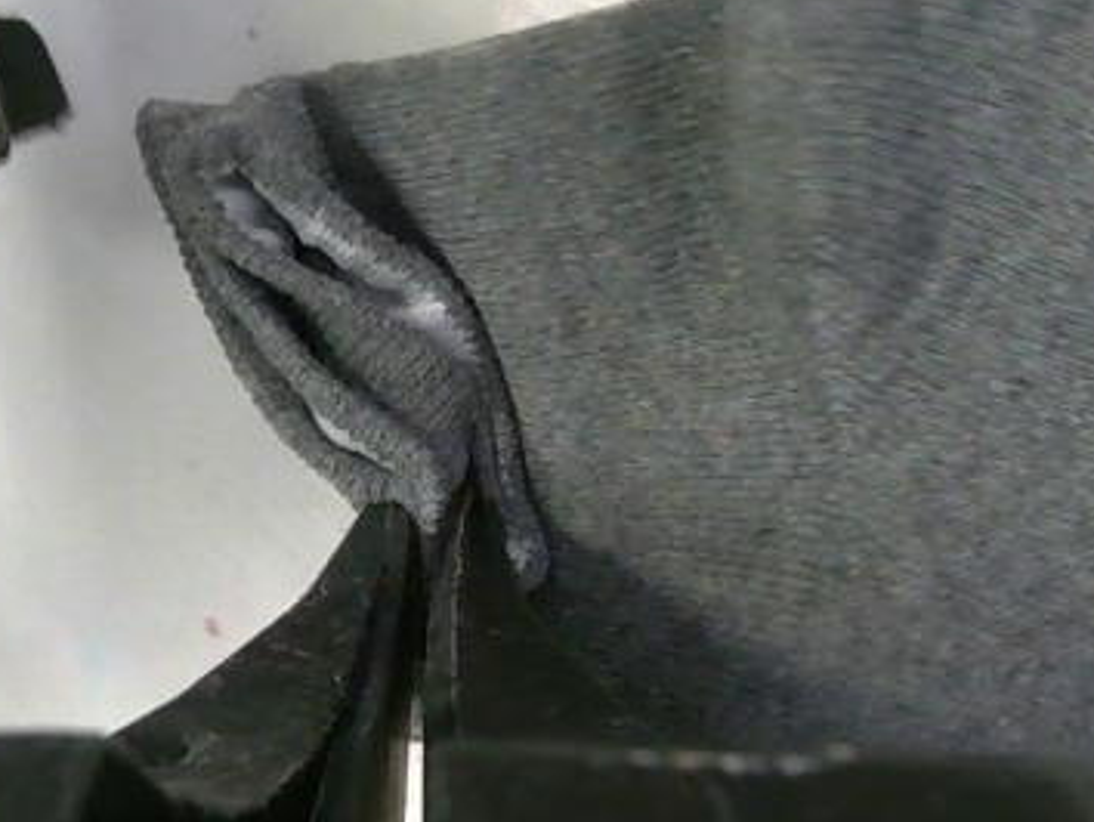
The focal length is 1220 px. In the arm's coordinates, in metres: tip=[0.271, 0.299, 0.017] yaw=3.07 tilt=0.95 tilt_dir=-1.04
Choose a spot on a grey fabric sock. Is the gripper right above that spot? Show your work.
Grey fabric sock: at (950, 273)
Spot straight below the gripper: (464, 514)
Offset right in the picture ~ 0.060 m
Offset up in the picture ~ 0.032 m
Picture right, in the arm's axes = (cos(yaw), sin(yaw)) = (cos(3.07), sin(3.07)) = (-0.997, 0.072)
Picture up, in the arm's axes = (-sin(yaw), cos(yaw)) = (-0.072, -0.997)
Move = offset right * picture right + offset up * picture up = 0.060 * (-0.997, 0.072) + 0.032 * (-0.072, -0.997) = (-0.062, -0.028) m
Goal = tip + move = (0.271, 0.299) + (-0.062, -0.028) = (0.209, 0.271) m
Distance to move = sqrt((-0.062)**2 + (-0.028)**2) = 0.068 m
Lined up (within 0.02 m)? 0.068 >= 0.02, so no
